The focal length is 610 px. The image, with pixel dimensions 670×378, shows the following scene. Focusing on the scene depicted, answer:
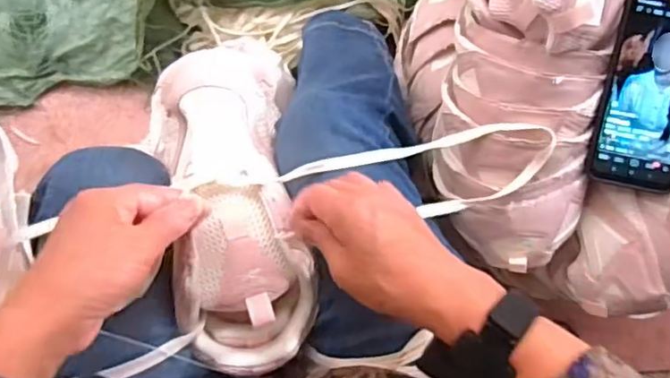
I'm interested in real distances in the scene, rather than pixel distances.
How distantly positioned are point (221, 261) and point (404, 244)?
0.146 m

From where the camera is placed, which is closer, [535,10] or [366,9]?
[535,10]

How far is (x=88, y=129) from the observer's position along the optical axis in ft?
3.028

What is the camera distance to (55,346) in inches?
13.12

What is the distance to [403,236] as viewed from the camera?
37.0 centimetres

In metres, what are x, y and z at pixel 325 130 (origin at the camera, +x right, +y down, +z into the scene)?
(-0.006, -0.046, 0.478)

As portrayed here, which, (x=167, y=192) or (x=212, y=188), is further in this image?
(x=212, y=188)

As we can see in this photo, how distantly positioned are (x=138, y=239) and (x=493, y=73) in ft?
1.013

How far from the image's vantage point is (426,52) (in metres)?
0.695

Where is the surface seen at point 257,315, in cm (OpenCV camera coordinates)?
(-5.2, 8.8, 44.3)

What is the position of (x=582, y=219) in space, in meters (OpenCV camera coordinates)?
(0.237, 0.029, 0.558)

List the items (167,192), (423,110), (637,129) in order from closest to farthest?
1. (167,192)
2. (637,129)
3. (423,110)

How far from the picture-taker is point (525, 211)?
508mm

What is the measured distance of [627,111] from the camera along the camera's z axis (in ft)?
1.641

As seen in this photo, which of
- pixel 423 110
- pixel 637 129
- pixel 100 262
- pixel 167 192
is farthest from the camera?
pixel 423 110

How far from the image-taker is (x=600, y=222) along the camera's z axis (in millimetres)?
548

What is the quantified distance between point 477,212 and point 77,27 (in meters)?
0.639

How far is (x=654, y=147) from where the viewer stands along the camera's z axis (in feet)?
1.645

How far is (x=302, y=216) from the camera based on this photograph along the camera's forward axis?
1.361ft

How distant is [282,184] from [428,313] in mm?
169

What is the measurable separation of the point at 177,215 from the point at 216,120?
0.312 feet

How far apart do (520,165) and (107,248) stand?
1.060ft
